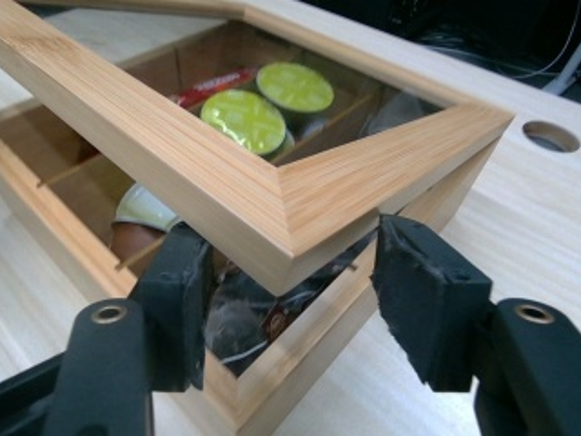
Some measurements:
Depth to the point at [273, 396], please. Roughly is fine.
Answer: around 0.14 m
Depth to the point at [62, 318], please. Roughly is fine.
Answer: around 0.22 m
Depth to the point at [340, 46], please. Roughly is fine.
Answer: around 0.30 m
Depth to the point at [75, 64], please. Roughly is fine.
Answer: around 0.13 m
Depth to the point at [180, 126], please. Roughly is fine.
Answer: around 0.10 m
